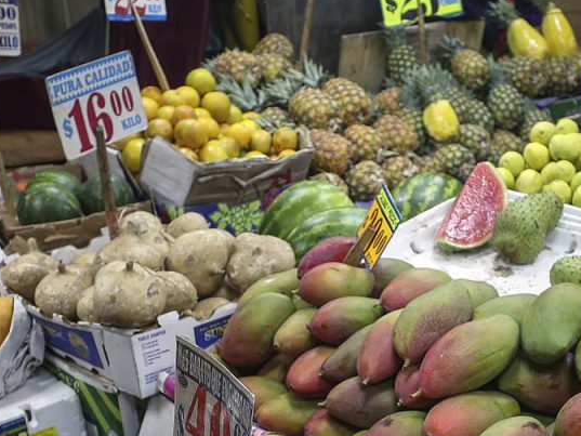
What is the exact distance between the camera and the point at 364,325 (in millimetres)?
2285

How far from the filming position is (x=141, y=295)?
2559 millimetres

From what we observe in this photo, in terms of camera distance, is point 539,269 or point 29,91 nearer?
point 539,269

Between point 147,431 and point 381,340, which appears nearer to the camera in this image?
point 381,340

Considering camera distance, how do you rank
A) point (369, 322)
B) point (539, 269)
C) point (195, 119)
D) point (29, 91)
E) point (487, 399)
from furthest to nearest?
point (29, 91) → point (195, 119) → point (539, 269) → point (369, 322) → point (487, 399)

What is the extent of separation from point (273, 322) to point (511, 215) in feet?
2.95

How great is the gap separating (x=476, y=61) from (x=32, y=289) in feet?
10.9

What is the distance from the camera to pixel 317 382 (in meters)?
2.23

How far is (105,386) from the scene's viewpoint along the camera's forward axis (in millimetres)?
2726

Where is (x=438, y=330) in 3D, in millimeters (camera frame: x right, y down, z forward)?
(371, 289, 2052)

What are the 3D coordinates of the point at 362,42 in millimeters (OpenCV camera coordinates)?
(471, -1164, 5558)

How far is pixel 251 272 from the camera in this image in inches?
113

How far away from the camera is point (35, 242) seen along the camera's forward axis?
138 inches

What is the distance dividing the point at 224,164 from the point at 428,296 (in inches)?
73.2

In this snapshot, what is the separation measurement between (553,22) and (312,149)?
2509 millimetres

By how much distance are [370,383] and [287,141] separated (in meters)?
2.31

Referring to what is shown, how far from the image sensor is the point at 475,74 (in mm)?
5235

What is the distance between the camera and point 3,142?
5.54 metres

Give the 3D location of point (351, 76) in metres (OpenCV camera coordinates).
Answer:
(0.40, -0.95, 5.59)

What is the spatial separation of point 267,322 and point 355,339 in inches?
12.6

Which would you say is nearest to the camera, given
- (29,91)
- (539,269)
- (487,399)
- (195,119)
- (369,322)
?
(487,399)

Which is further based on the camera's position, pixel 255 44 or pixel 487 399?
pixel 255 44

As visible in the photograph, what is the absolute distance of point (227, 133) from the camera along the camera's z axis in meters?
4.27
